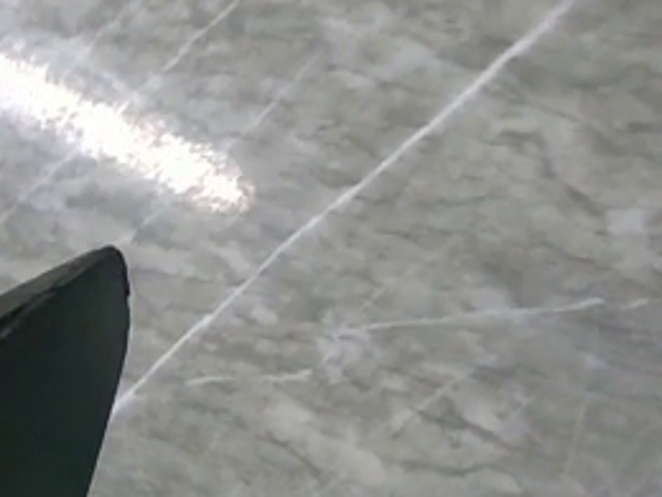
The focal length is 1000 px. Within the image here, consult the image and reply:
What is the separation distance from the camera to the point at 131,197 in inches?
14.31

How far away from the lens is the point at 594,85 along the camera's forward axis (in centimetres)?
32.2

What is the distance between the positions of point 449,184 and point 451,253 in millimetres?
24

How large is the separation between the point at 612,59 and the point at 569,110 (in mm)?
22

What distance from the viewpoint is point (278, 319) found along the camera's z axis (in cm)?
36.4

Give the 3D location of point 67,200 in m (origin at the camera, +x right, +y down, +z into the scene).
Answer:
(-0.093, -0.018, 0.368)

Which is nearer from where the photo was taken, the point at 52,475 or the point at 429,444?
the point at 52,475

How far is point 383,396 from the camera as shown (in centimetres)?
36.4

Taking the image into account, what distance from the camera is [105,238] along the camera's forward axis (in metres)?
0.369

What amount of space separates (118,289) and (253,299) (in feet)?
0.702

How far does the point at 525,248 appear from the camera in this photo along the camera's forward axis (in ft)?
1.116

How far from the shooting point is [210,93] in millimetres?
348

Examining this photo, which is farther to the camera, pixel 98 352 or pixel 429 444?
pixel 429 444

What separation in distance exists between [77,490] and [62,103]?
0.798ft

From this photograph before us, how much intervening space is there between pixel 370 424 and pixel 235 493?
5.8cm

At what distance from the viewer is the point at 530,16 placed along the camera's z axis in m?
0.320

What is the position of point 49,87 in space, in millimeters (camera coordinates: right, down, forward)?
(-98, -57, 359)

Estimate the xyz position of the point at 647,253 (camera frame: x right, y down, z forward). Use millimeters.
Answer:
(108, 2, 332)

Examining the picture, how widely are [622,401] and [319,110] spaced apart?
5.74 inches

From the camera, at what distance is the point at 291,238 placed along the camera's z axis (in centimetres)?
35.6
